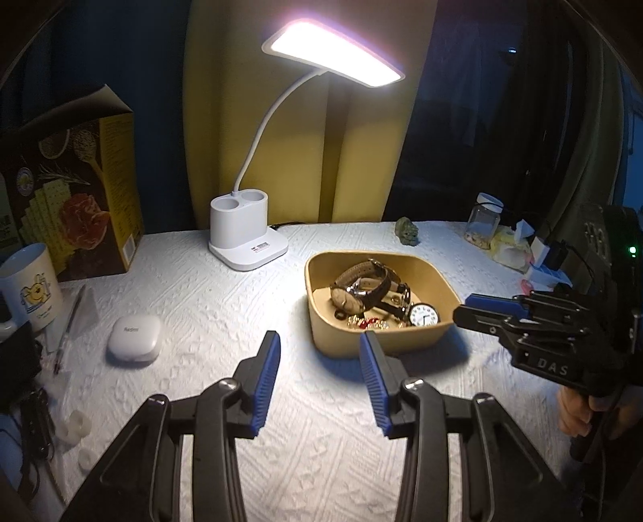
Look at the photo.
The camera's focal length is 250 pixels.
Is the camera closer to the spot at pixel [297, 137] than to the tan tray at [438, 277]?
no
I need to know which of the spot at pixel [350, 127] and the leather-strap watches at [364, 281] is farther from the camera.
spot at pixel [350, 127]
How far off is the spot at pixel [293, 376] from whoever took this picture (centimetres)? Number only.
21.2
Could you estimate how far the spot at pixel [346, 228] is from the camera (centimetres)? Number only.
45.3
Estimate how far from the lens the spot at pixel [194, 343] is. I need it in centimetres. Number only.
21.8
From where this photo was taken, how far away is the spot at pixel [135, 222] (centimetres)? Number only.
30.4
